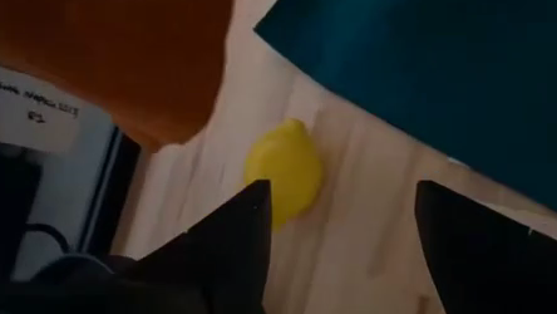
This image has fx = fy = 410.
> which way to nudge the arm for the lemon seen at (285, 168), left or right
left
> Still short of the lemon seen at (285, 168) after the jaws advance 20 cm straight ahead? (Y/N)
N
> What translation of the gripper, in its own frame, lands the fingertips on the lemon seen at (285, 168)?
left by 2.3 cm, down by 3.6 cm, forward by 10.0 cm
